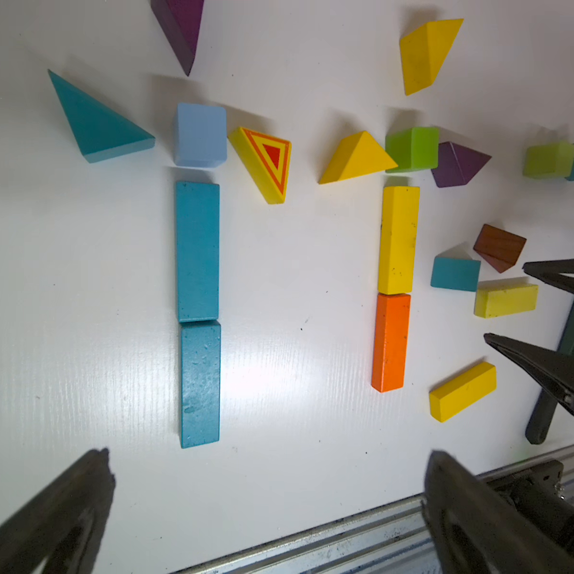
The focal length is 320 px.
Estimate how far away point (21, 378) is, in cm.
20.5
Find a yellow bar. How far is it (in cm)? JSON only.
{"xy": [401, 198], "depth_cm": 28.0}
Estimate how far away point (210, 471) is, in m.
0.268
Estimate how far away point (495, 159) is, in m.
0.334
